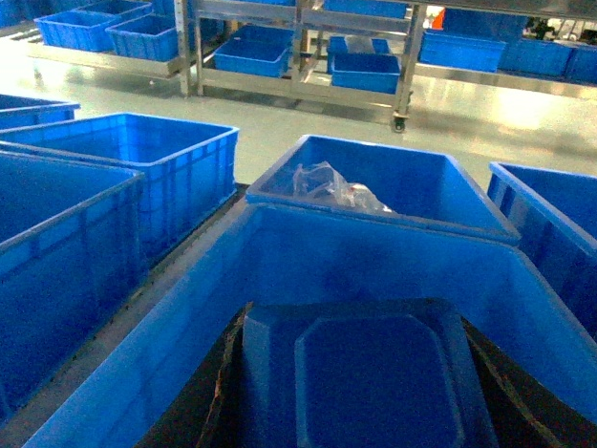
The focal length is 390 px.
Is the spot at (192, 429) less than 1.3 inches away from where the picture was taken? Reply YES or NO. NO.
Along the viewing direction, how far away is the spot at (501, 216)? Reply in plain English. Approximately 21 inches.
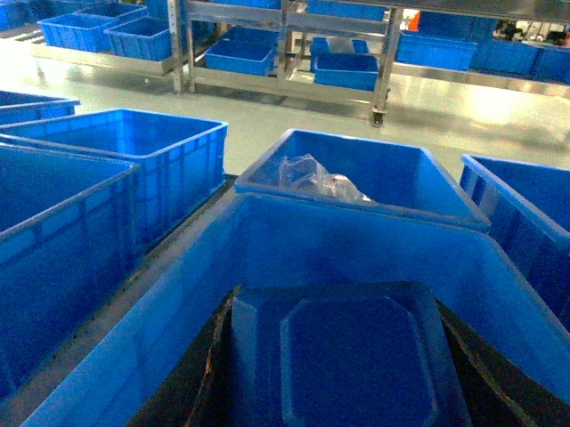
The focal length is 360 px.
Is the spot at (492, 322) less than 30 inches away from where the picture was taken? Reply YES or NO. YES.
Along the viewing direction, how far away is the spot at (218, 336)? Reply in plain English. Approximately 3 inches.
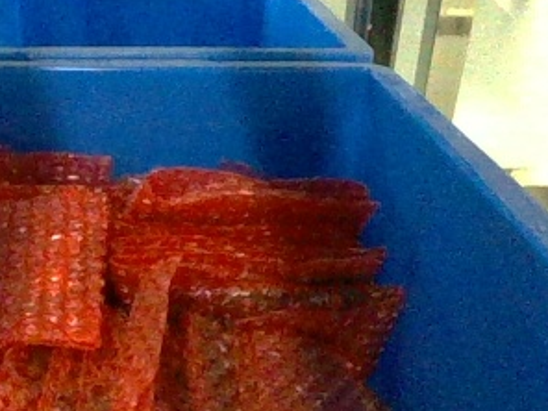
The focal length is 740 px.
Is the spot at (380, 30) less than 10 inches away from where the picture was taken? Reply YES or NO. NO.
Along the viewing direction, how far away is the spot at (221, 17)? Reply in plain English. Approximately 37 inches.
